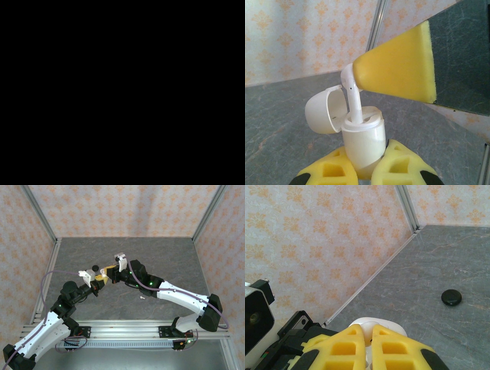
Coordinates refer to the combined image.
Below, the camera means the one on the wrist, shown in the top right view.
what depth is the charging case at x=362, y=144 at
6.8 centimeters
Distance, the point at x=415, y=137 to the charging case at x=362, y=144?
51.8 centimeters
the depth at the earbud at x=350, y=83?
7.7 centimeters
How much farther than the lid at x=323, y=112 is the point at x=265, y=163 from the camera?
26.9 centimeters
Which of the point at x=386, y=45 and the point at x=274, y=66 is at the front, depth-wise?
The point at x=386, y=45
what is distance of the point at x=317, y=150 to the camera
39.8 centimeters
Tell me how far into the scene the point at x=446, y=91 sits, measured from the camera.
6.8 centimeters
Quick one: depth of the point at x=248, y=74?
53.7 centimeters
